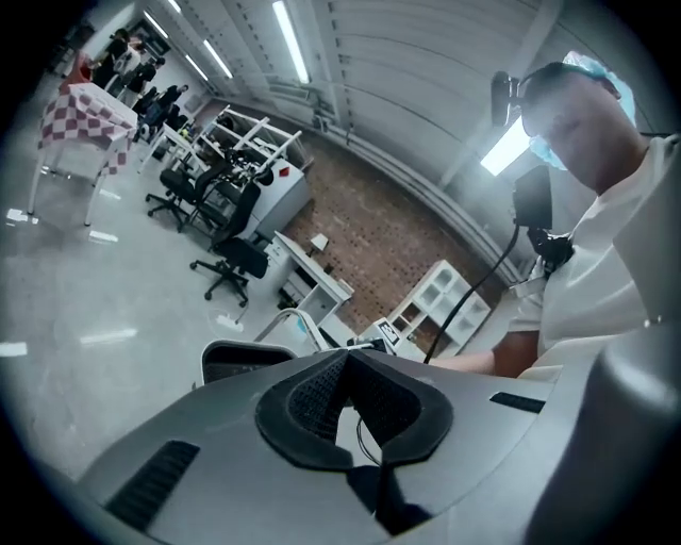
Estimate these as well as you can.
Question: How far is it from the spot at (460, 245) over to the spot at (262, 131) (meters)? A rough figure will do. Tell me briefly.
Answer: approx 4.0 m

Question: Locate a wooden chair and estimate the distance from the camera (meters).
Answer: There isn't a wooden chair in this view.

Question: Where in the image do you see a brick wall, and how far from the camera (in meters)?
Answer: (372, 240), 2.3 m

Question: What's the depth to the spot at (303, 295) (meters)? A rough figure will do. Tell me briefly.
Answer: Maybe 2.3 m.

